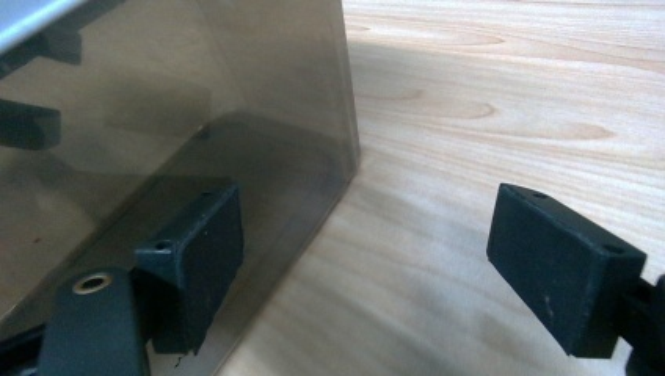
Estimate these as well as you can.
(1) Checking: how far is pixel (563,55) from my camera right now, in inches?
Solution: 7.5in
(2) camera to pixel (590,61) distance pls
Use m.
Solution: 0.183m
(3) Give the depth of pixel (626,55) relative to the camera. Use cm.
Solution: 17.9cm
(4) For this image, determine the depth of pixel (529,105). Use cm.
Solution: 17.5cm
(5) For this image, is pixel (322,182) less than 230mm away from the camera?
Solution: yes
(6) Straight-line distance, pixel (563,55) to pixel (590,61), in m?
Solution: 0.014m
